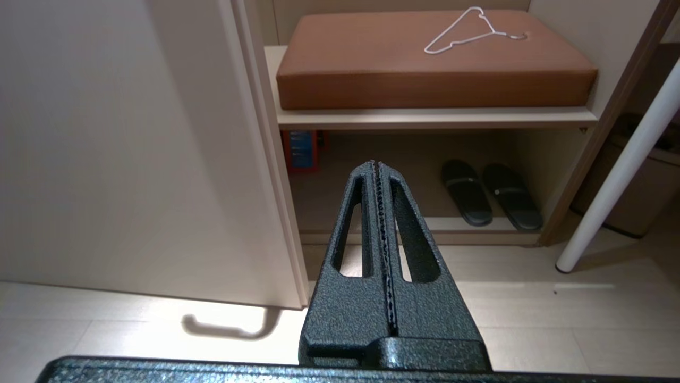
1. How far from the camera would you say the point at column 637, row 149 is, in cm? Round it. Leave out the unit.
65
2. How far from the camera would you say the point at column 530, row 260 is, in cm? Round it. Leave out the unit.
96
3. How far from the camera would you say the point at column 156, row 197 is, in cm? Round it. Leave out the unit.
66
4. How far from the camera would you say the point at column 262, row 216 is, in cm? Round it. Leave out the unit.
66
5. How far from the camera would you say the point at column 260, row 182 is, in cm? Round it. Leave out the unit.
60
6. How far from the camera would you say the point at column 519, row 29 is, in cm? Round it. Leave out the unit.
87
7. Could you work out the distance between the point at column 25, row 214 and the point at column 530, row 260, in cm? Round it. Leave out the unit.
126
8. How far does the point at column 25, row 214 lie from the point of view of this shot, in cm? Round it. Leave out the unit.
75
